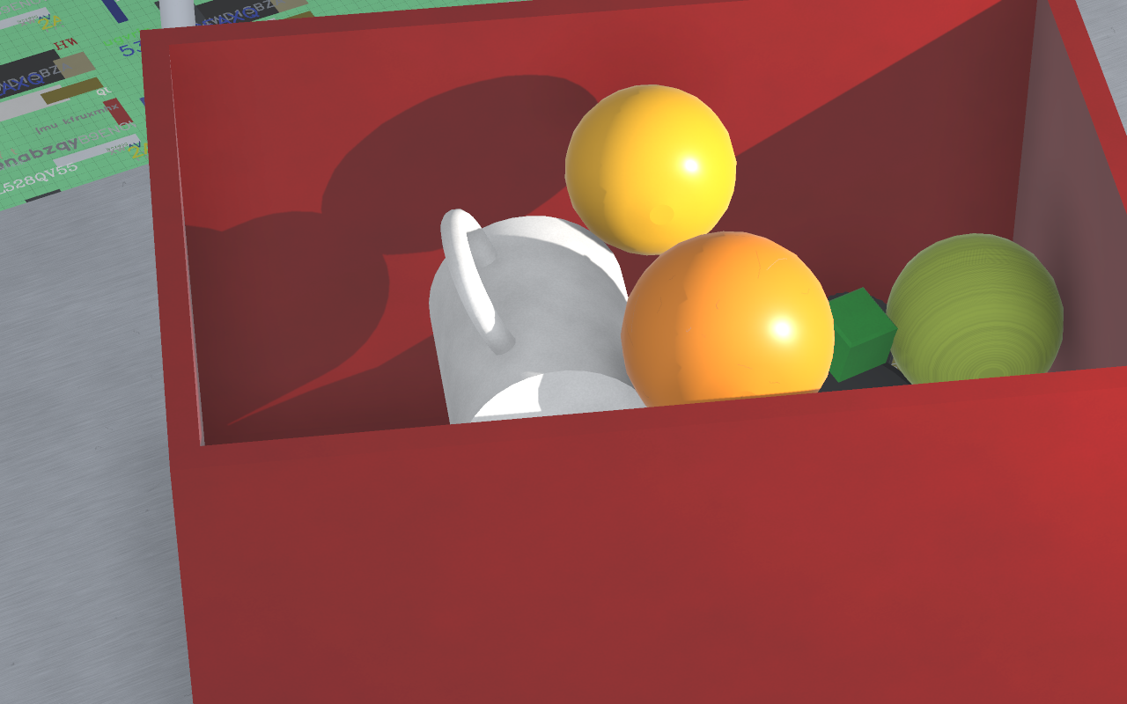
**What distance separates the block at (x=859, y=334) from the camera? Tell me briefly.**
It's about 1.53 metres away.

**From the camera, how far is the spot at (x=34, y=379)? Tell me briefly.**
The camera is 1.70 metres from the spot at (x=34, y=379).

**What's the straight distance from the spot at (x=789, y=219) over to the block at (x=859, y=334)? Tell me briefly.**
Best guess: 0.10 metres.

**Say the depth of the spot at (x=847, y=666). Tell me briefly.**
That's 1.45 metres.

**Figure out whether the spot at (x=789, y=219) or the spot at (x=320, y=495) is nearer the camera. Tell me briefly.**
The spot at (x=320, y=495) is nearer.

